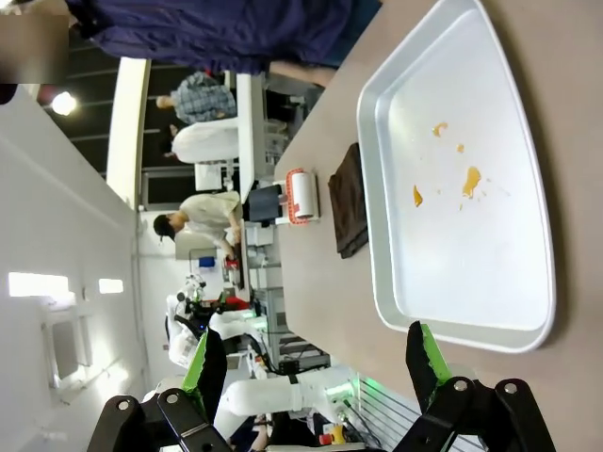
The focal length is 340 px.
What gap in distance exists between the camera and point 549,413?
0.696 ft

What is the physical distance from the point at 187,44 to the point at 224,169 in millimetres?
4862

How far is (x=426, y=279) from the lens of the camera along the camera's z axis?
0.408 metres

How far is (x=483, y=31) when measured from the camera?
268mm

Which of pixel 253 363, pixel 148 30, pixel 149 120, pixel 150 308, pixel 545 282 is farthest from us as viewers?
pixel 149 120

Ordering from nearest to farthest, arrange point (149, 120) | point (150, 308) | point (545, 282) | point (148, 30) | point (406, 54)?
point (545, 282), point (406, 54), point (148, 30), point (150, 308), point (149, 120)

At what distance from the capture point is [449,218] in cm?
36.2

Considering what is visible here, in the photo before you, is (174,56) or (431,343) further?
(174,56)

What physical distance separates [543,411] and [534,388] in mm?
24

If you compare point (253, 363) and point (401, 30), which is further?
point (253, 363)

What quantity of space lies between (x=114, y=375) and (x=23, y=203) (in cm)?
273.5

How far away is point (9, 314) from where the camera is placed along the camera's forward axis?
5.664 ft

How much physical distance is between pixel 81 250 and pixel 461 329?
4.034 m

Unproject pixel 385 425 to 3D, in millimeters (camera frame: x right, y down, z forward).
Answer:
(223, 509, 789)

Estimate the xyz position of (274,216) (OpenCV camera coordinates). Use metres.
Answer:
(-0.065, -0.039, 0.839)

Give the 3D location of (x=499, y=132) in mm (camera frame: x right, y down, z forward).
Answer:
(187, -94, 276)

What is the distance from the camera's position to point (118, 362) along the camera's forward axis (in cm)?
407.7

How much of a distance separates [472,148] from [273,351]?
7.582ft

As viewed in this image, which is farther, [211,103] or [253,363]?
[211,103]

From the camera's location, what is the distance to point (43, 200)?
8.048 feet

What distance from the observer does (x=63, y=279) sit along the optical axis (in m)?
2.774

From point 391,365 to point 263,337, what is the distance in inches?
81.68

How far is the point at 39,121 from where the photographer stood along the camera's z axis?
225.5 centimetres
